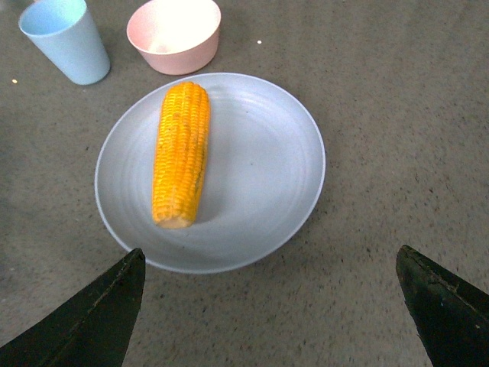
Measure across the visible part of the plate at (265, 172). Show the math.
True size: about 21.8 cm
Edge pixels: (106, 225), (313, 121)
Apparent size = sqrt((313 - 106)^2 + (225 - 121)^2) = 232 px
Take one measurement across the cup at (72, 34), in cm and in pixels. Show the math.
True size: about 7.0 cm
Edge pixels: (48, 58), (91, 17)
Apparent size = sqrt((91 - 48)^2 + (58 - 17)^2) = 59 px
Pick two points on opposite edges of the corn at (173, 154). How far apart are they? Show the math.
True size: about 4.7 cm
Edge pixels: (155, 152), (206, 158)
Apparent size = sqrt((206 - 155)^2 + (158 - 152)^2) = 51 px
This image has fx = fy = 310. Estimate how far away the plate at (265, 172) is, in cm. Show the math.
Depth = focal length * true size / apparent size = 310 * 21.8 / 232 = 29.1 cm
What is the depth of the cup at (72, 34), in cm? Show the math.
Depth = focal length * true size / apparent size = 310 * 7.0 / 59 = 36.8 cm
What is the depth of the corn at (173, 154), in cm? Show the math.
Depth = focal length * true size / apparent size = 310 * 4.7 / 51 = 28.6 cm
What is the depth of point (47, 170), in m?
0.340
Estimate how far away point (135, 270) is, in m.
0.090
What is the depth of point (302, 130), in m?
0.308
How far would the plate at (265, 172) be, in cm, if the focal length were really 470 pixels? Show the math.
Depth = focal length * true size / apparent size = 470 * 21.8 / 232 = 44.2 cm
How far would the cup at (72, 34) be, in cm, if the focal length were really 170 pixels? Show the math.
Depth = focal length * true size / apparent size = 170 * 7.0 / 59 = 20.2 cm
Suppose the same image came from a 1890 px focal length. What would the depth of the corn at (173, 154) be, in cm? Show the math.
Depth = focal length * true size / apparent size = 1890 * 4.7 / 51 = 174.2 cm
